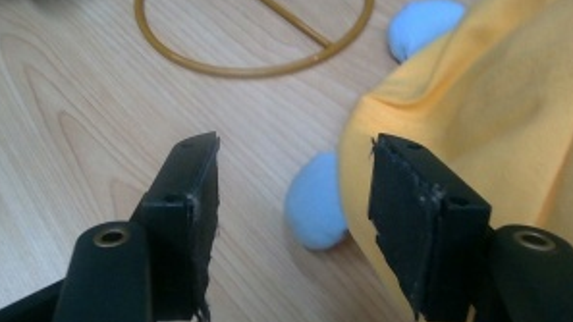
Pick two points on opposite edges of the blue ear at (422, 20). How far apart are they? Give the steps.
Actual size ≈ 4.2 cm
Endpoints: (389, 43), (453, 0)
Apparent size = √((453 - 389)² + (43 - 0)²) = 77 px
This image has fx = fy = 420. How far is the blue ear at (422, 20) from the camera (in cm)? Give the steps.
Distance from the camera = focal length × actual size / apparent size = 420 × 4.2 / 77 = 22.9 cm
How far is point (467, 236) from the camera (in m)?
0.071
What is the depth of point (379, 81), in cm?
23.8
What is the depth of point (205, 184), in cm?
8.4
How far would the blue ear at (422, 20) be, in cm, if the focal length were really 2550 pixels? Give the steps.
Distance from the camera = focal length × actual size / apparent size = 2550 × 4.2 / 77 = 139.1 cm
